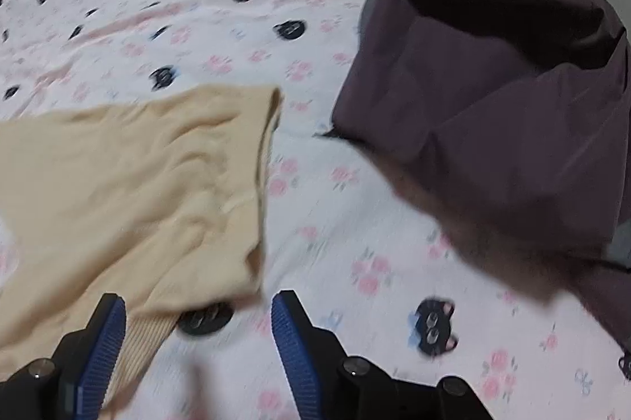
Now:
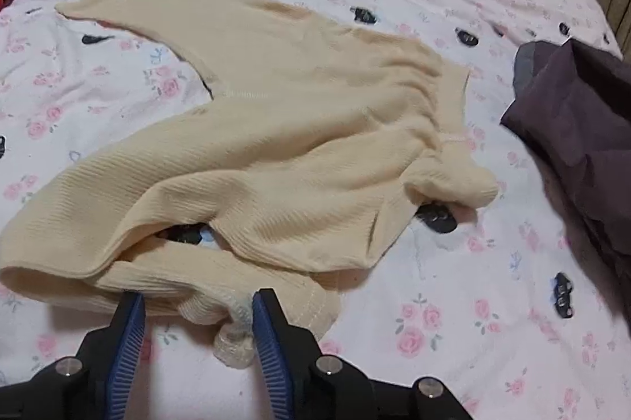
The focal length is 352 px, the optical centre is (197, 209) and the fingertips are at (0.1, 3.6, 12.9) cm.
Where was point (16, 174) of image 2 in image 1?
out of view
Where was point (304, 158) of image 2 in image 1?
[79, 302]
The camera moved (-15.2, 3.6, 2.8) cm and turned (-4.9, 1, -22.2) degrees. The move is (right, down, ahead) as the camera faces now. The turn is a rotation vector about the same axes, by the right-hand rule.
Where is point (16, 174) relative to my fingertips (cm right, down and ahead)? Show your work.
In image 1: out of view, so can't triangulate
Depth by eye ≈ 18.4 cm
Right of the camera ≈ -10.5 cm
Down from the camera ≈ -2.0 cm
Offset = (right, down, depth) − fingertips = (-10.5, -2.0, 18.4) − (0.1, 3.6, 12.9) = (-10.6, -5.6, 5.5) cm
Is that point where the fingertips would close? no
